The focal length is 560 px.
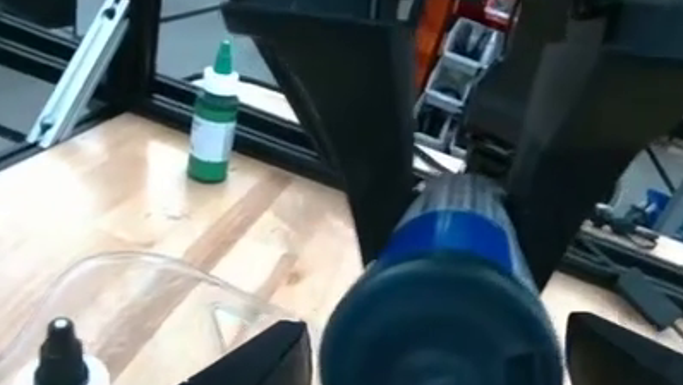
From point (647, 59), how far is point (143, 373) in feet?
0.954

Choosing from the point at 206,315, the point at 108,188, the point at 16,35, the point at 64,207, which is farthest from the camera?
the point at 16,35

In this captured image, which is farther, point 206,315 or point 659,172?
point 659,172

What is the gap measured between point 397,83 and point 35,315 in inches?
11.75

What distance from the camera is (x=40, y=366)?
182 mm

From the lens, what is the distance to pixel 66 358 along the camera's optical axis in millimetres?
181

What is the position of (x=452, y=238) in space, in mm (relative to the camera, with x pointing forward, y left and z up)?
(85, -18, -7)

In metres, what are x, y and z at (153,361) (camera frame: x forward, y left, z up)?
(0.309, 0.104, -0.095)

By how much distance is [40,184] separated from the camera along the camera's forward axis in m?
0.434

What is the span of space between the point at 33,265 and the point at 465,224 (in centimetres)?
34.1

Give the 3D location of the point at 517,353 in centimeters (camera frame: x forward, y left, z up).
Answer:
(7.3, -2.5, -2.2)

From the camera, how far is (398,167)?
110mm

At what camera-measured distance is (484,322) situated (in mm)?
74

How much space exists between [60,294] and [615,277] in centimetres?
44.5

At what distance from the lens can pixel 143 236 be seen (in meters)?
0.406

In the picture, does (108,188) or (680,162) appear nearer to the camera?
(108,188)

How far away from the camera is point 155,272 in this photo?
14.79 inches

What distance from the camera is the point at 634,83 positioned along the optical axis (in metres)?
0.092

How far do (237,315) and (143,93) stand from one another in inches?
12.10

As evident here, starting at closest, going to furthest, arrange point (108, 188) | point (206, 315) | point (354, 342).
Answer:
point (354, 342)
point (206, 315)
point (108, 188)

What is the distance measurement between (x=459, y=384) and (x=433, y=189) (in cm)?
5.2

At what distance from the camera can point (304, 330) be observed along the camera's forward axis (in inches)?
3.70
